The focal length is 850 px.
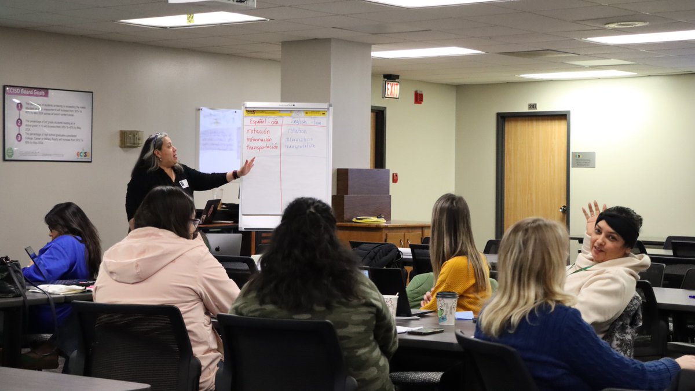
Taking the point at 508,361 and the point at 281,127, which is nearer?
the point at 508,361

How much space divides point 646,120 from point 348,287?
30.7 feet

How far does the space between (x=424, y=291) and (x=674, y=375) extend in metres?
1.88

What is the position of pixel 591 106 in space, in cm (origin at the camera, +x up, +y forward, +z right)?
(121, 1152, 332)

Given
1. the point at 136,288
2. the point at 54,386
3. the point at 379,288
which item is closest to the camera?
the point at 54,386

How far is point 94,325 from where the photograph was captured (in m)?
2.94

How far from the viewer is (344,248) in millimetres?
2654

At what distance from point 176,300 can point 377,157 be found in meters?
8.52

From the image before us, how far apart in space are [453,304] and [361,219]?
512 cm

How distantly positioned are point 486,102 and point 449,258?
882 cm

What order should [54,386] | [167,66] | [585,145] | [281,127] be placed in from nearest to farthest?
[54,386] → [281,127] → [167,66] → [585,145]

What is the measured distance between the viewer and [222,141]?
9594 millimetres

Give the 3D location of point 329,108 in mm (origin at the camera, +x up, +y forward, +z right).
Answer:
(781, 7621, -164)

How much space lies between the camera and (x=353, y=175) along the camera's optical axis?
8.52 meters

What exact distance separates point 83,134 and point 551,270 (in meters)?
6.85

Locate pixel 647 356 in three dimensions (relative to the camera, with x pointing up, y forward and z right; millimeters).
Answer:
(-736, 3875, 1372)

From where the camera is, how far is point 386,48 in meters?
8.87

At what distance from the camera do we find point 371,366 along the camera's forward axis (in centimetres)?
263

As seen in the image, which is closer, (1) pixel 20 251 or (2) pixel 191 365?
(2) pixel 191 365

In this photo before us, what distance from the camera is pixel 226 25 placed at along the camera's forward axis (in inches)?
302

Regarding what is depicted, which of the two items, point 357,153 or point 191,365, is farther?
point 357,153

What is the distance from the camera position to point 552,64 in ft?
33.1

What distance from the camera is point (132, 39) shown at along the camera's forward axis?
8539 mm
